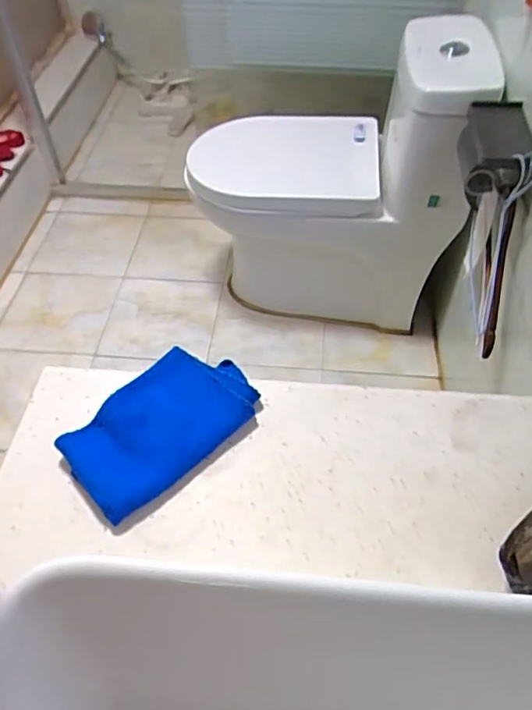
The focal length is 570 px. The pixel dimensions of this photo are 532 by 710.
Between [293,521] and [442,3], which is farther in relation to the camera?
[442,3]

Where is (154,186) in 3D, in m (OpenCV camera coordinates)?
(-0.368, -0.555, 1.874)

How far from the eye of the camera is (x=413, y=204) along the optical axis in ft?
3.994

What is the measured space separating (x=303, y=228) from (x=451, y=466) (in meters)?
0.945

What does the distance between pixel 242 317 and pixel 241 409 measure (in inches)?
43.39

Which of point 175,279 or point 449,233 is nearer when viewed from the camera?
point 449,233

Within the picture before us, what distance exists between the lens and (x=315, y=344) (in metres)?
1.528

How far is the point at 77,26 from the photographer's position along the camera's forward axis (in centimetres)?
189.4

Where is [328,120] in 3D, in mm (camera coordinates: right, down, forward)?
(156, -591, 1438)

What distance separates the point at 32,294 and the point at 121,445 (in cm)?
131.5

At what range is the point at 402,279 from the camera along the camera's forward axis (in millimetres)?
1405

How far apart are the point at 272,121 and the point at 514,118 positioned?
628 mm

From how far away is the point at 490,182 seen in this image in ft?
3.224

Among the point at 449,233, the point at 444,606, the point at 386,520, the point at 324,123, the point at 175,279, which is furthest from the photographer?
the point at 175,279

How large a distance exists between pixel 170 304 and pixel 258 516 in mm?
1268

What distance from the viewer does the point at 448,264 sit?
1.332m

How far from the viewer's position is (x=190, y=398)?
0.462 m

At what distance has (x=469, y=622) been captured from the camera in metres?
0.258

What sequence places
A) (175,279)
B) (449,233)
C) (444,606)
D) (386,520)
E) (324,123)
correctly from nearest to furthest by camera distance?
(444,606) → (386,520) → (449,233) → (324,123) → (175,279)

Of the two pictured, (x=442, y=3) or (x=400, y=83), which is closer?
(x=400, y=83)

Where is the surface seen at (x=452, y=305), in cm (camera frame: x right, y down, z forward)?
(44.4, -11.8, 135.5)

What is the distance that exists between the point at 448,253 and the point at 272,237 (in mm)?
410

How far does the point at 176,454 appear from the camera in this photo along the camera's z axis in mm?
436
